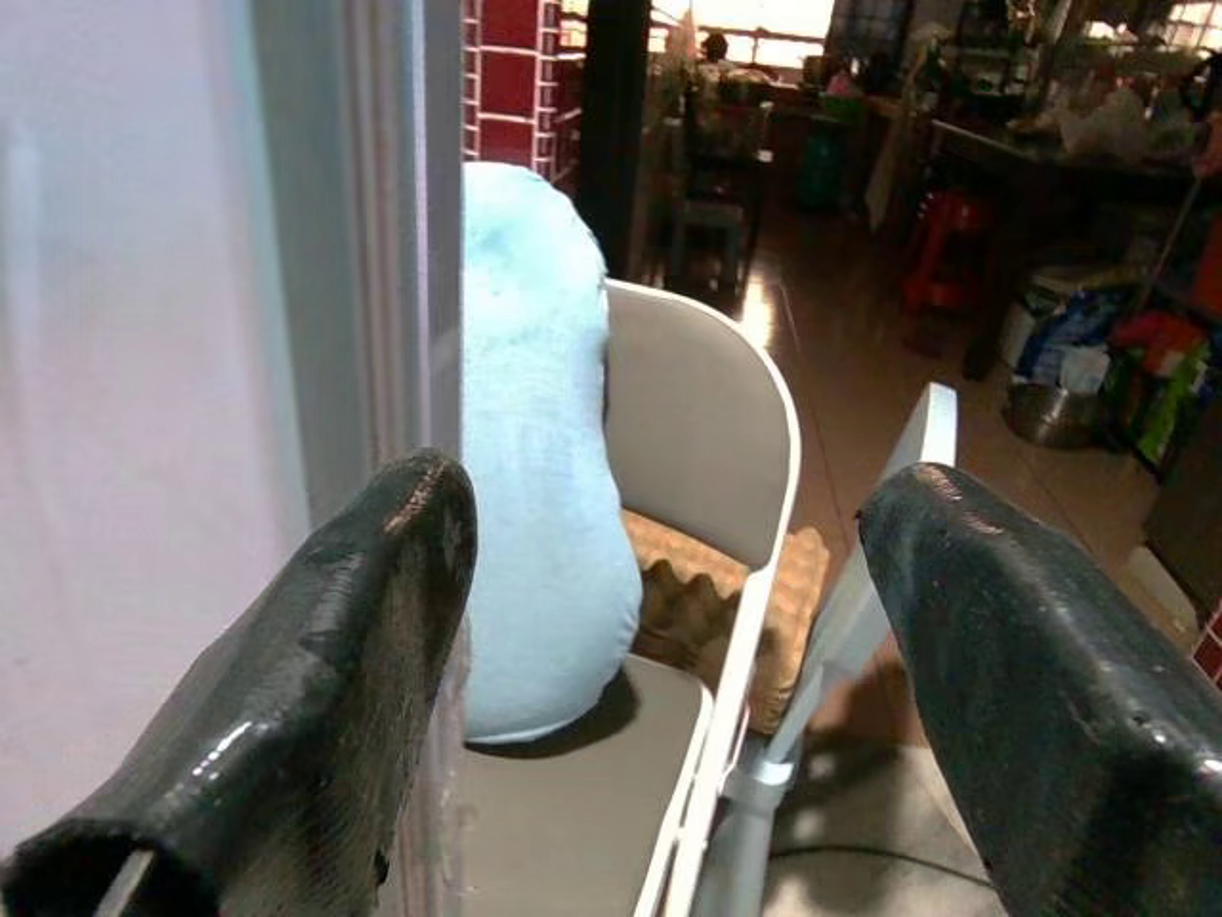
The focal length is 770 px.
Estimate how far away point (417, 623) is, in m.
0.08
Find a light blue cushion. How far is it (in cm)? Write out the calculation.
Pixel: (554, 606)
Endpoints: (547, 183), (554, 727)
Size in pixels = √((554 − 547)² + (727 − 183)²) = 544 px
Real size ≈ 38.7 cm
Distance = focal length × real size / size in pixels = 770 × 38.7 / 544 = 54.8 cm
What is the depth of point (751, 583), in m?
0.56
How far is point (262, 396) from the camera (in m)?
0.15
